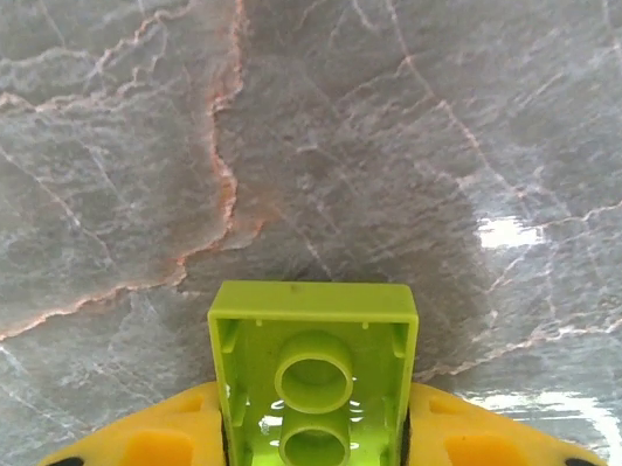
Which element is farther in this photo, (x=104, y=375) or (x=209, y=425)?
(x=104, y=375)

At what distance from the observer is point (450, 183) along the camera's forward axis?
7.3cm

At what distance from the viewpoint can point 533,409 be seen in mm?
91

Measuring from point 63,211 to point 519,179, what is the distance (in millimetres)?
77

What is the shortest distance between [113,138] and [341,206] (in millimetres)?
38

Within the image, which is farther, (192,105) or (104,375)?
(104,375)

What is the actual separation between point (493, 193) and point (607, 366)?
4.4 centimetres

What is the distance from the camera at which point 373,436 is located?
0.289ft

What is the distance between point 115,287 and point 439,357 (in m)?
0.063

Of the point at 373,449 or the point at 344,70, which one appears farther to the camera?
the point at 373,449

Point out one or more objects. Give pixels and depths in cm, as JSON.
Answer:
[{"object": "green brick", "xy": [315, 397], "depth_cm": 8.0}, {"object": "table", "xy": [106, 111], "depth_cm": 7.2}, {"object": "green lego", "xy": [315, 310], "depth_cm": 7.2}]

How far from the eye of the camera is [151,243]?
0.265 feet

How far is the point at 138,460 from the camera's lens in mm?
70

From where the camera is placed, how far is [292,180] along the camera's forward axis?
0.074 metres

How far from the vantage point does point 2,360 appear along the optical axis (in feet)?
0.310

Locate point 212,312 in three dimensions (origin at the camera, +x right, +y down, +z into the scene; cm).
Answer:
(-1.6, 1.3, 7.3)

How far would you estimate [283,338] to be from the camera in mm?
79

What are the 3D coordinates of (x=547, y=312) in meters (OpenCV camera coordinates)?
(0.043, 0.014, 0.082)
